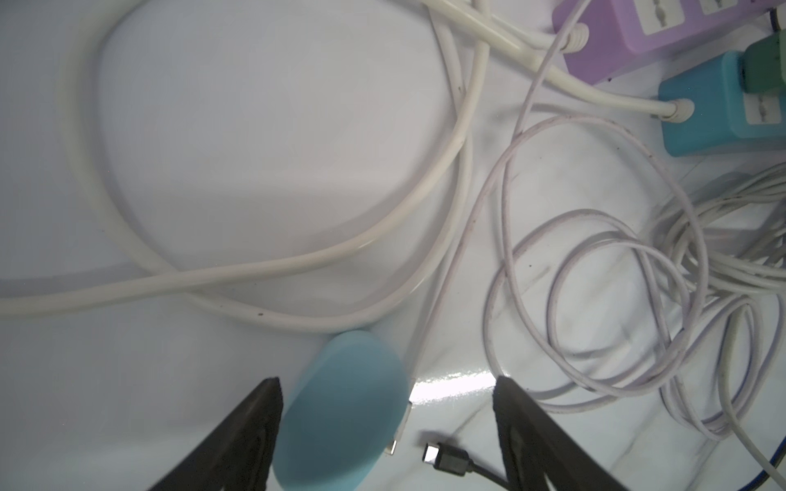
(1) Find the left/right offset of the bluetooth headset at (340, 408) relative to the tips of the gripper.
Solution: Left: 1.7 centimeters.
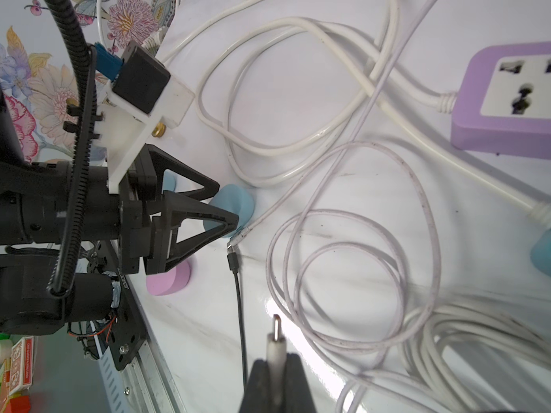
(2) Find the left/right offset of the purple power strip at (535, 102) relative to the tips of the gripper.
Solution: Right: 14.3 centimeters.
